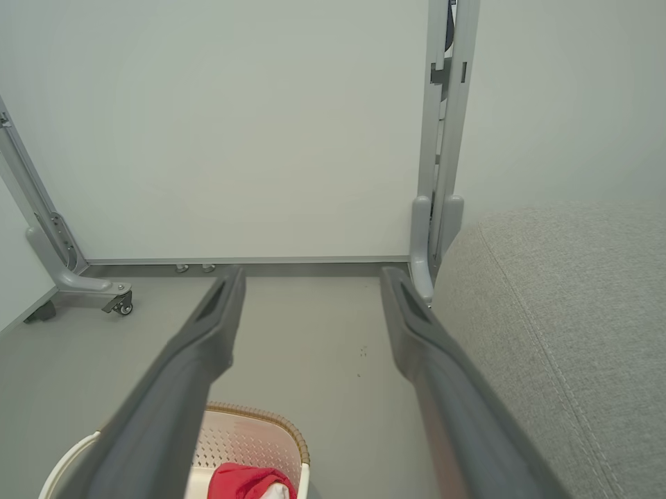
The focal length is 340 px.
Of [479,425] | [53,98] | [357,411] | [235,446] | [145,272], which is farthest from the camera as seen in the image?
[145,272]

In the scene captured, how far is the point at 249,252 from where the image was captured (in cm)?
90.2

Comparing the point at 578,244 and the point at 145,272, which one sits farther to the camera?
the point at 145,272

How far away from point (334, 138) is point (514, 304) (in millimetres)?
509

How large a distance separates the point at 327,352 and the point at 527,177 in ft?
1.835

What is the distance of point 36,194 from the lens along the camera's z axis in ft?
2.662

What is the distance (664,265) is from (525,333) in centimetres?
14.4

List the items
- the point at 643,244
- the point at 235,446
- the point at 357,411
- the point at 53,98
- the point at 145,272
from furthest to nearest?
1. the point at 145,272
2. the point at 53,98
3. the point at 357,411
4. the point at 235,446
5. the point at 643,244

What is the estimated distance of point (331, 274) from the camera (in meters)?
0.949

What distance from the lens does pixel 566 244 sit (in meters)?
0.386

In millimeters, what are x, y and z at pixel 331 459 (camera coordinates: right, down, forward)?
(-3, 334, 541)

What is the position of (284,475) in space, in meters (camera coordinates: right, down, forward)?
(-0.065, 0.300, 0.445)

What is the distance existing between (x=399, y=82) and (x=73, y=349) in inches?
37.36

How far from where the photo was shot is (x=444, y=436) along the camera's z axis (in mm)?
67

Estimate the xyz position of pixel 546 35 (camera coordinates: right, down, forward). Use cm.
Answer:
(37.2, -37.5, 61.6)

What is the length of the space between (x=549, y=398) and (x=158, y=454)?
0.301 meters

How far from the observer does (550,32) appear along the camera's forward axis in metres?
0.612

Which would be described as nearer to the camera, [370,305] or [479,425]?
[479,425]

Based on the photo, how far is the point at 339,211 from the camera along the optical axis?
0.821 metres

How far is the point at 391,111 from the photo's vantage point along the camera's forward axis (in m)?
0.699

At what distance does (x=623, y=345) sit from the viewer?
274mm

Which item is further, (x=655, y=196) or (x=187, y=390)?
(x=655, y=196)

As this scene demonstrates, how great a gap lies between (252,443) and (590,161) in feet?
2.684
